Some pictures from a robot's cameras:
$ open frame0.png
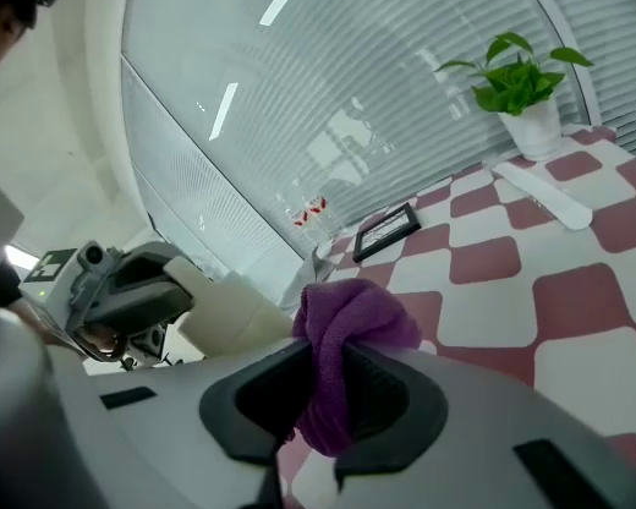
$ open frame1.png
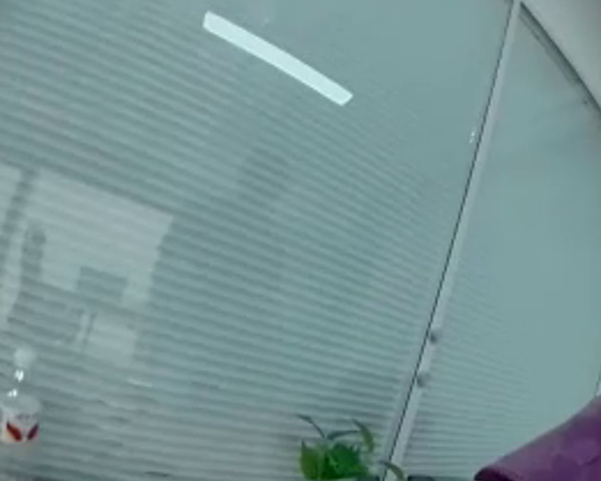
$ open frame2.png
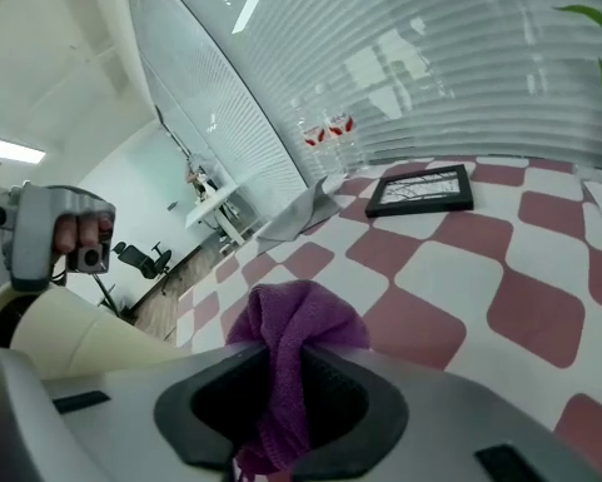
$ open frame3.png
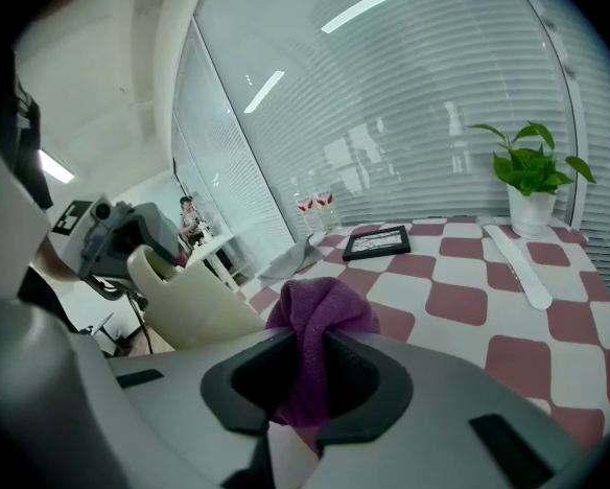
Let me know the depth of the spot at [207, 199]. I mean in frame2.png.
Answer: 207cm.
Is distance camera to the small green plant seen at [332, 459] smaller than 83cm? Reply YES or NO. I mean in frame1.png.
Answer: YES.
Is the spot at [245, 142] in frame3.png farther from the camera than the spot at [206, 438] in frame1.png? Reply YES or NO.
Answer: YES.
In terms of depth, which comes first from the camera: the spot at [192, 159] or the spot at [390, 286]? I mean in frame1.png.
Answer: The spot at [192, 159].
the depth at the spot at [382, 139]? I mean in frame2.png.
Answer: 43cm.
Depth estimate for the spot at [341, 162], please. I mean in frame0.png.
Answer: 50cm.
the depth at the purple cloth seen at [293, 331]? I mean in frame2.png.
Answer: 10cm.
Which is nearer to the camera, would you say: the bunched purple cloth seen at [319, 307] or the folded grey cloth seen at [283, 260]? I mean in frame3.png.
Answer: The bunched purple cloth.
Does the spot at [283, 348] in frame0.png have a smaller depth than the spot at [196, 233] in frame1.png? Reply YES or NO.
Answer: YES.
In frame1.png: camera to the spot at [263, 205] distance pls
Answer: 66cm.
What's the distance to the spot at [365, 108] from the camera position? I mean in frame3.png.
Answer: 34cm.
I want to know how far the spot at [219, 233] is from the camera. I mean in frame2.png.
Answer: 271cm.
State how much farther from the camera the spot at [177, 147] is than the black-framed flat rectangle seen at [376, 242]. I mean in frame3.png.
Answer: 124cm.
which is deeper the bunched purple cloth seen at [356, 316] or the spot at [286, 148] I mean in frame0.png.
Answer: The spot at [286, 148].
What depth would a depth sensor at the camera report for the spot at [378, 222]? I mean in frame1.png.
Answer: 74cm.
